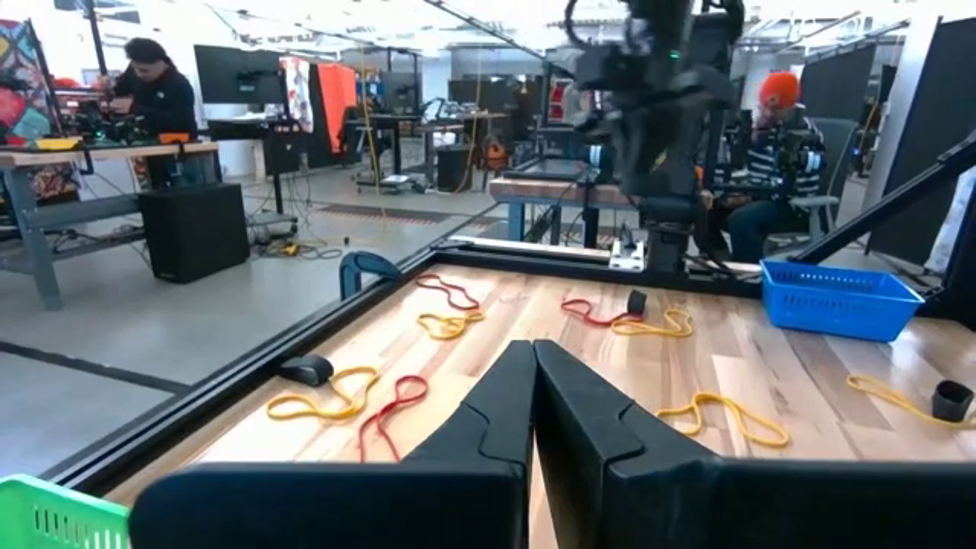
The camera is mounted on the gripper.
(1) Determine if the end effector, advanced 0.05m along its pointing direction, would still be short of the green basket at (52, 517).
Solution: yes
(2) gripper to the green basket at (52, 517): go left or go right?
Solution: left
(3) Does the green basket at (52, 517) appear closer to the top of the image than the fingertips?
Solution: no
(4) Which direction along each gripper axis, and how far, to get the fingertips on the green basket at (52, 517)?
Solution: 0.233m to the left; 0.143m down; 0.095m forward
